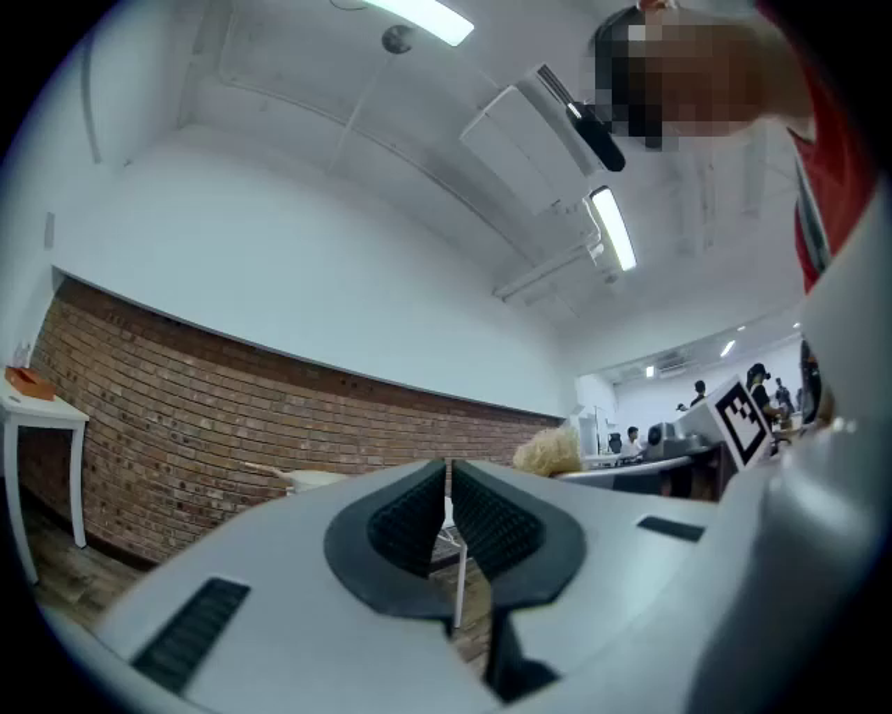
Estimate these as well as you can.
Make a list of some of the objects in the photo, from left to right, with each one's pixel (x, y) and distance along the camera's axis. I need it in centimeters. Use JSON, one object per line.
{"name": "white chair", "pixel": [301, 480], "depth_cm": 85.9}
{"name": "beige fluffy object", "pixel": [555, 451], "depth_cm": 12.4}

